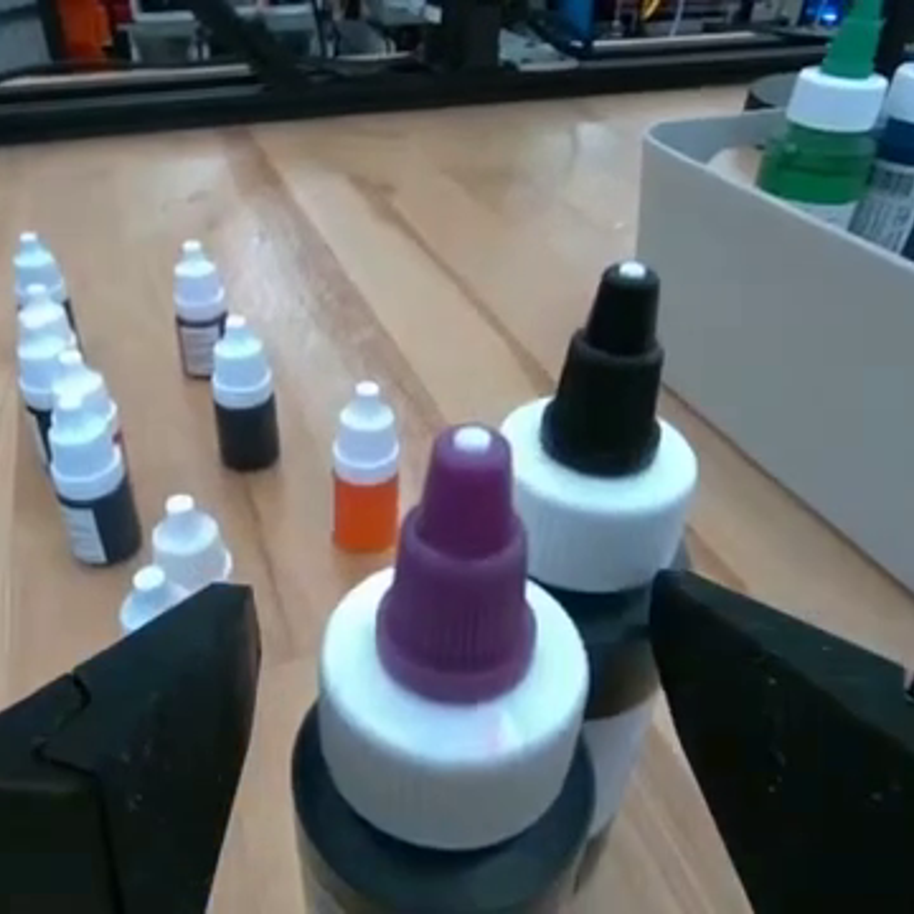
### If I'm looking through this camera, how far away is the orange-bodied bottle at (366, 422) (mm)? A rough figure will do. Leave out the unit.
212

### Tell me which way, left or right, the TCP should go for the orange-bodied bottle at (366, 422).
left

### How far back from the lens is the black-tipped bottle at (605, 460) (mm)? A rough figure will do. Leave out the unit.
100

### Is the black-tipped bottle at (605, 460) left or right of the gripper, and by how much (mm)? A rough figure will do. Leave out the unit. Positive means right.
17

